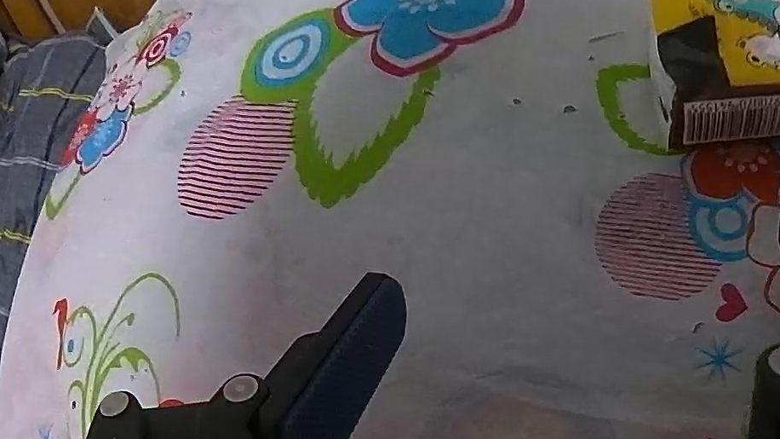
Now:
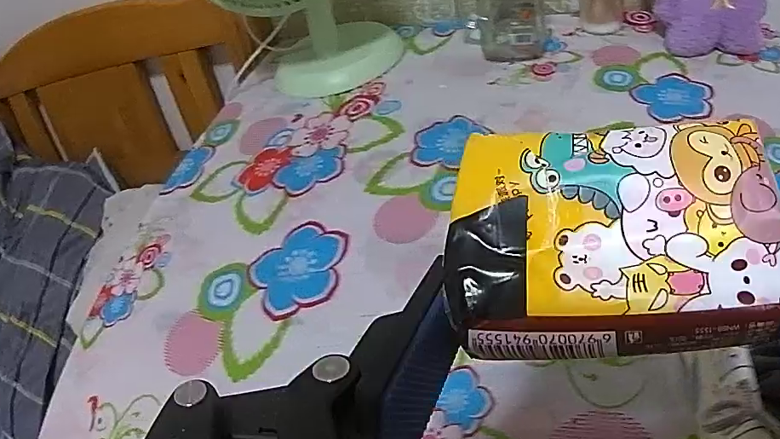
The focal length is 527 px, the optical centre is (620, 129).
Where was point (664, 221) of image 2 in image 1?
moved
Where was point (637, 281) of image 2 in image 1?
moved
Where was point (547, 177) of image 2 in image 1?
moved
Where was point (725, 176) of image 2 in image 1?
moved
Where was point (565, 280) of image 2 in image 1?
moved
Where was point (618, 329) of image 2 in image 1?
moved
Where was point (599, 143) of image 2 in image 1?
moved
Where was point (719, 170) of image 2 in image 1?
moved
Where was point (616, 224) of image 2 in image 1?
moved
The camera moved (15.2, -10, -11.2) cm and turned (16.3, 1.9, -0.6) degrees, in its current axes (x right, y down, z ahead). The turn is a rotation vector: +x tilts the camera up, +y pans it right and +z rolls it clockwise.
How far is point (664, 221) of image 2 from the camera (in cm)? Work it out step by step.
In image 1: it moved, so can't triangulate
Depth by eye ≈ 10.8 cm
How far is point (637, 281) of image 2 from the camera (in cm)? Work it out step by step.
In image 1: it moved, so can't triangulate
Depth by eye ≈ 10.0 cm
